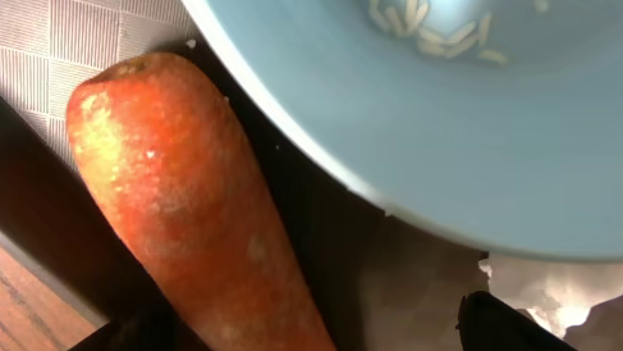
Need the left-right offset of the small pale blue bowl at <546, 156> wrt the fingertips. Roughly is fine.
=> Around 4 cm to the right.
